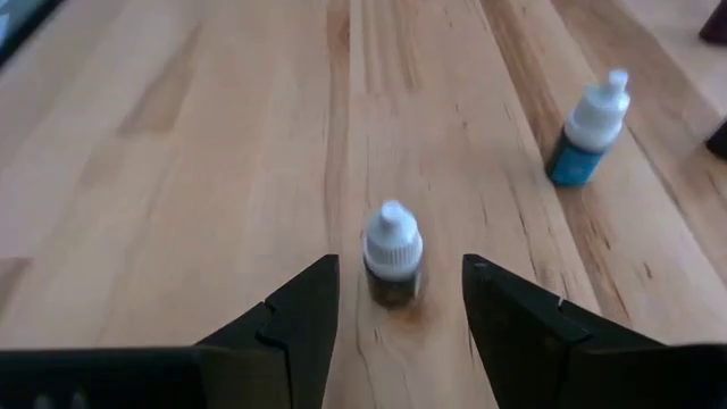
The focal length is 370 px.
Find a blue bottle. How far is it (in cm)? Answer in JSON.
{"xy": [594, 124], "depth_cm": 12.9}
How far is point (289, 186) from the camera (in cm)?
16.6
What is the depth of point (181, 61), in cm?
23.1
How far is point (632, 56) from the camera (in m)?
0.203
